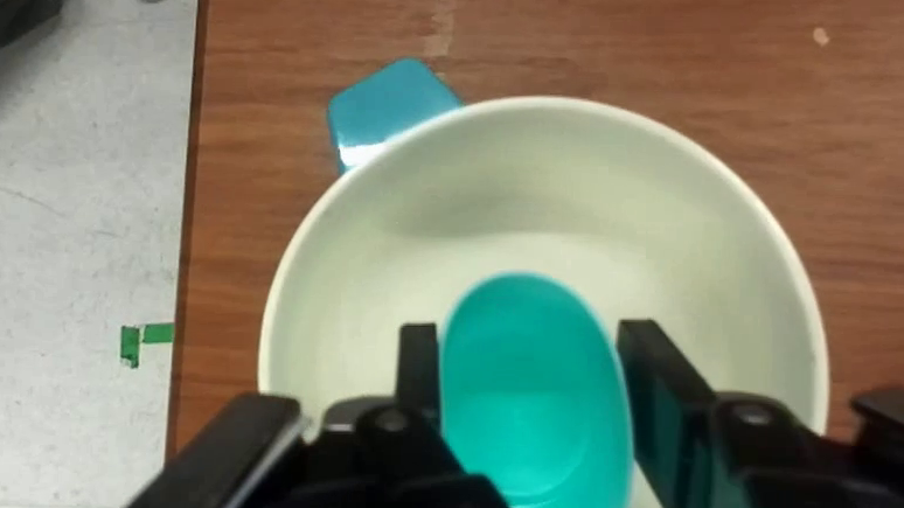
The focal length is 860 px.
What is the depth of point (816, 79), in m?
0.25
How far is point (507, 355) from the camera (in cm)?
18.5
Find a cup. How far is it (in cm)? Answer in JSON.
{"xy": [553, 186], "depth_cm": 21.7}
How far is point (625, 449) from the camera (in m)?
0.17
